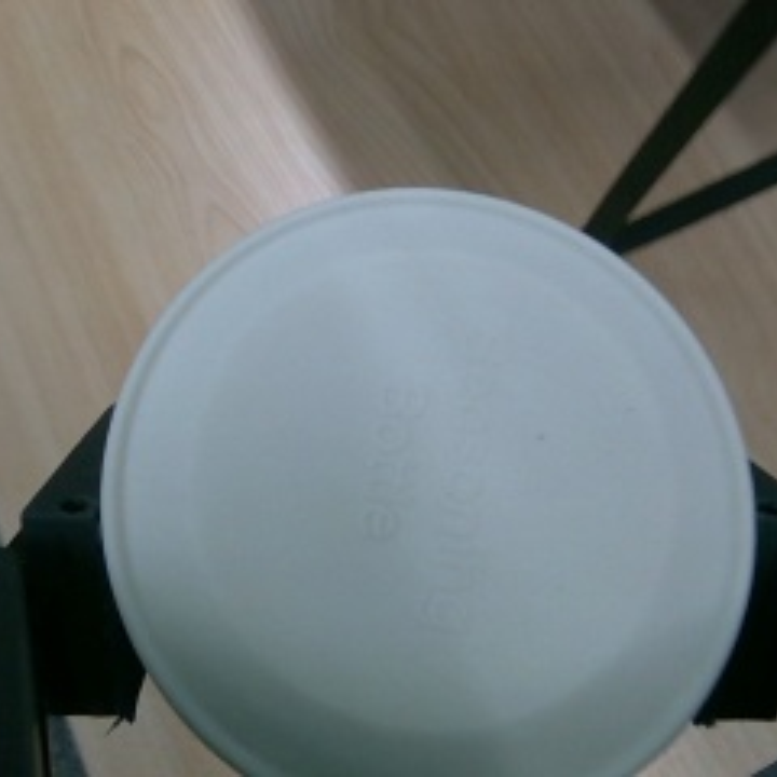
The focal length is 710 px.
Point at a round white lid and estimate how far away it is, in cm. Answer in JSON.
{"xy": [428, 487], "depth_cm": 7.4}
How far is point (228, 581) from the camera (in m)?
0.07
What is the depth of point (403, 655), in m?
0.07
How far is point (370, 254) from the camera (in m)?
0.08
